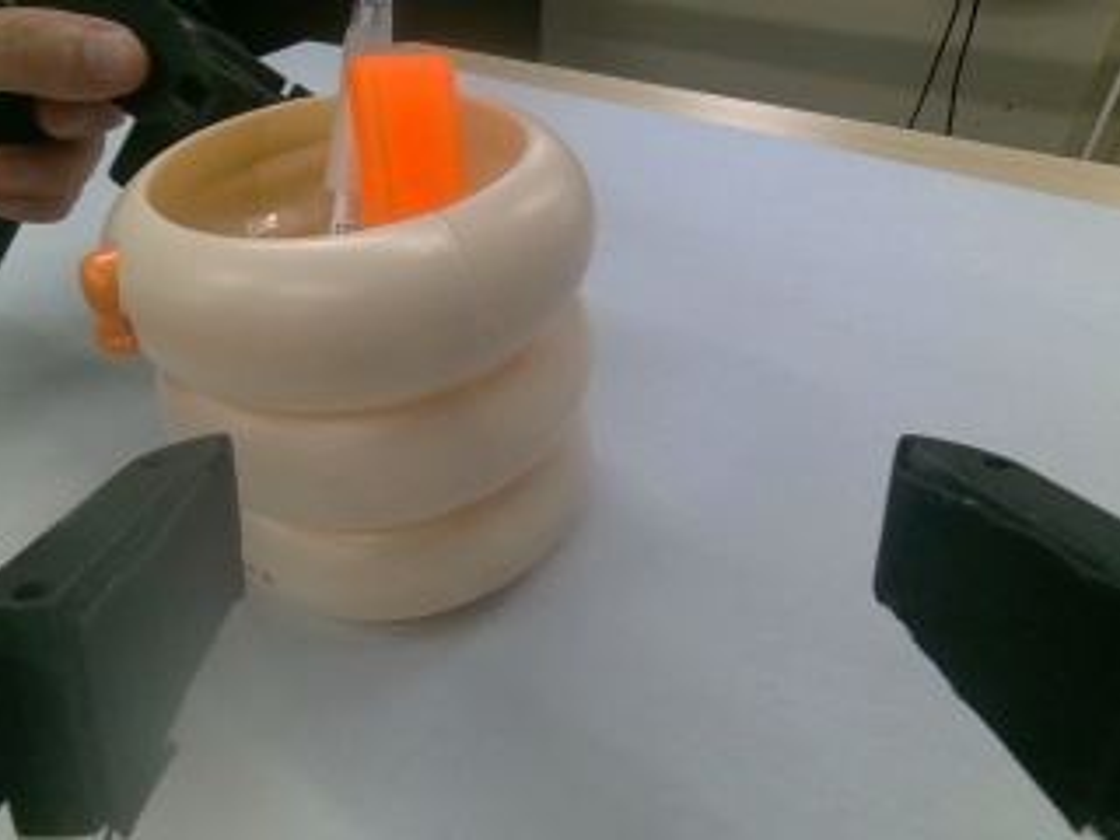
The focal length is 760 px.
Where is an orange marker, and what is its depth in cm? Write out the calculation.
Pixel: (404, 96)
Edge pixels: (355, 142), (459, 130)
Size in pixels = sqrt((459 - 355)^2 + (142 - 130)^2) = 105 px
True size: about 2.3 cm
Distance from the camera = focal length * true size / size in pixels = 760 * 2.3 / 105 = 16.6 cm
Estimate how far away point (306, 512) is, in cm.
15.4
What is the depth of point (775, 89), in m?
1.40
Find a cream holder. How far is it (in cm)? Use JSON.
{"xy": [379, 348], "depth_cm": 12.8}
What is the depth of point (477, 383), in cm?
14.4
